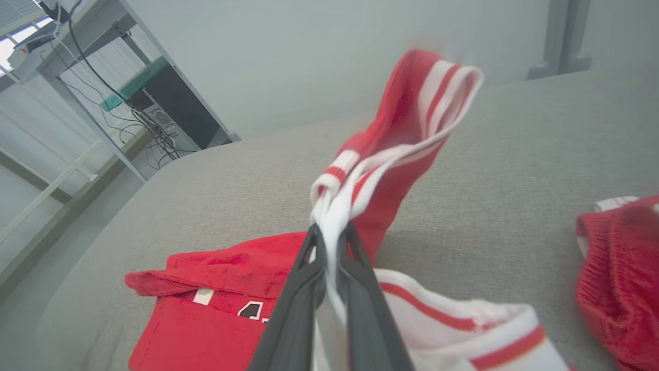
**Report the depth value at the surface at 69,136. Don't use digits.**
one hundred forty-nine centimetres

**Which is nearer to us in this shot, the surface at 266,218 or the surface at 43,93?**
the surface at 266,218

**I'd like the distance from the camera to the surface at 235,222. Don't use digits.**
thirty-six centimetres

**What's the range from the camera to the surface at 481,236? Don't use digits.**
twenty-one centimetres

